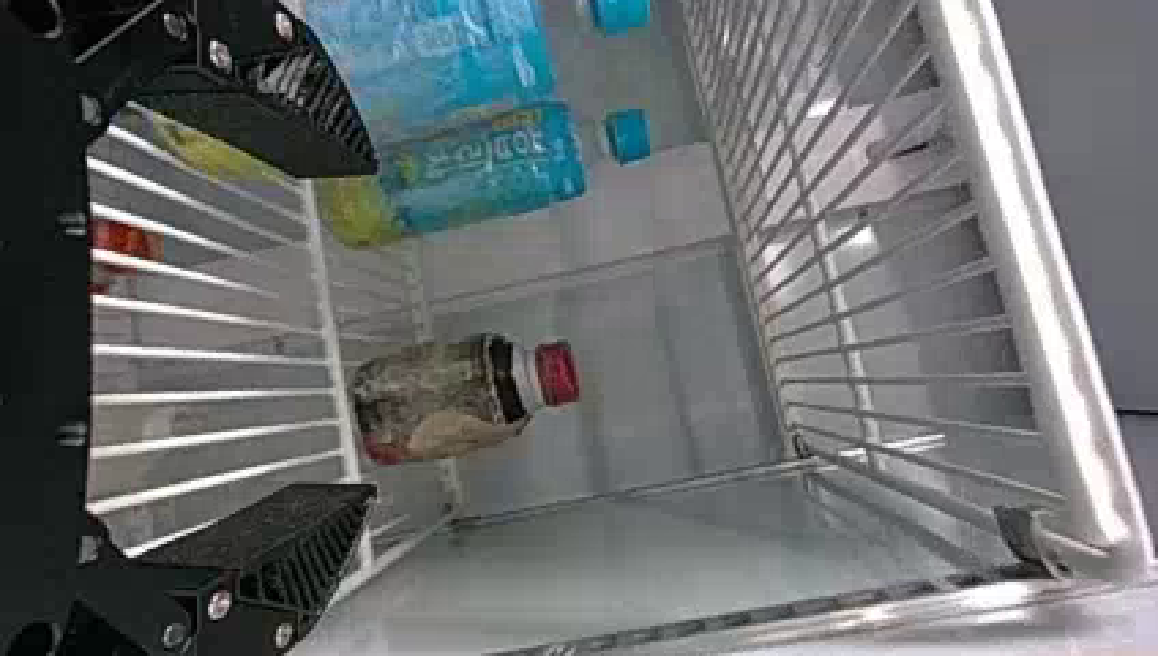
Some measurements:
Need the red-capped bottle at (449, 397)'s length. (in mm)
129 millimeters
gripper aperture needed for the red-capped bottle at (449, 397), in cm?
6.4 centimeters
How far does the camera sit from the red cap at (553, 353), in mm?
340 millimeters
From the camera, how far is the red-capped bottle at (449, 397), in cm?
33.2 centimeters
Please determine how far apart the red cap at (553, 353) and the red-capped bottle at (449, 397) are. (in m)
0.063 meters
